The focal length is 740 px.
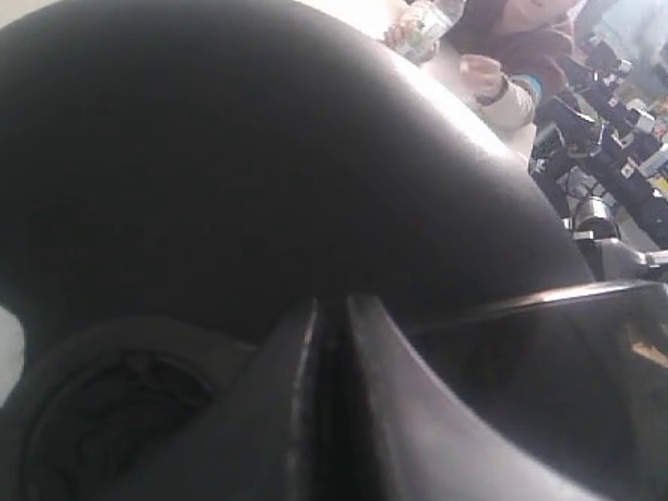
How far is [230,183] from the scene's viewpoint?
14.4 centimetres

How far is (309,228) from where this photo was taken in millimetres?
142

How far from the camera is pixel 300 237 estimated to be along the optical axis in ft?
0.464

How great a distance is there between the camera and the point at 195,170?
144mm

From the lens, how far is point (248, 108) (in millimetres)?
151

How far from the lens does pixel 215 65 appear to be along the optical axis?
15.4cm

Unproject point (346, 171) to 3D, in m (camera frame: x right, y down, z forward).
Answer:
(0.002, -0.016, 0.147)

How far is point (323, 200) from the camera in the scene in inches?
5.69

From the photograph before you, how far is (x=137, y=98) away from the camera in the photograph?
5.92 inches

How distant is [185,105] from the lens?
150 millimetres
